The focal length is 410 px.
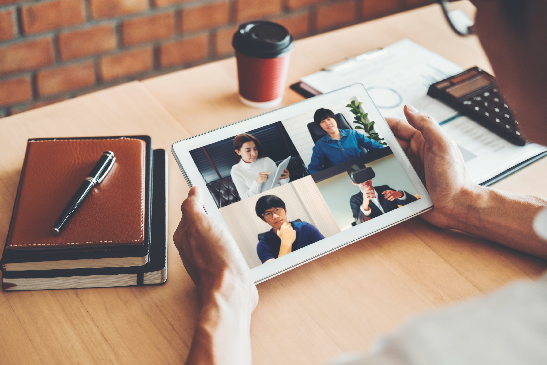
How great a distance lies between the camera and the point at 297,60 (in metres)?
1.02

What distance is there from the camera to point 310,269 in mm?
614

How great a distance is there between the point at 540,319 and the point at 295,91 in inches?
29.4

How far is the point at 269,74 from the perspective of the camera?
82cm

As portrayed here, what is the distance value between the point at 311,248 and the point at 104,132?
48cm

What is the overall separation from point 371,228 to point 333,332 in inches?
6.6

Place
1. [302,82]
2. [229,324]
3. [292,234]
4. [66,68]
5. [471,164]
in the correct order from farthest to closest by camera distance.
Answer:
[66,68]
[302,82]
[471,164]
[292,234]
[229,324]

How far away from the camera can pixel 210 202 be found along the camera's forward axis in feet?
1.93

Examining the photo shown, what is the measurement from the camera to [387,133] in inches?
27.2

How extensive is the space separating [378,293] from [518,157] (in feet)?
1.39

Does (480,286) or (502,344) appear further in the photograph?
(480,286)

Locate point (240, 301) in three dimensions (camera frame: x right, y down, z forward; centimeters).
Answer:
(-4, 15, 53)

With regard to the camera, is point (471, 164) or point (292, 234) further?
point (471, 164)

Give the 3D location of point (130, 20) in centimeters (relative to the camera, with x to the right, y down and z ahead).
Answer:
(-49, -56, 142)

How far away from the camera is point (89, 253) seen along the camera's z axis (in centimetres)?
54

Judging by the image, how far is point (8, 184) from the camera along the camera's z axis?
68cm

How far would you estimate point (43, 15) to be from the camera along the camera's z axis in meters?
1.28

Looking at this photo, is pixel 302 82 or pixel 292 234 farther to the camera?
pixel 302 82

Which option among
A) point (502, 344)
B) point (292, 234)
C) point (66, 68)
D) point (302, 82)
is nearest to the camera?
point (502, 344)

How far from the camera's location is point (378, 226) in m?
0.63

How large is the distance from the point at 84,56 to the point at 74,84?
0.12 meters

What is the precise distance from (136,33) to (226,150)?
105cm

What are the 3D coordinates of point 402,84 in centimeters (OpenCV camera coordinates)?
(29, -22, 93)
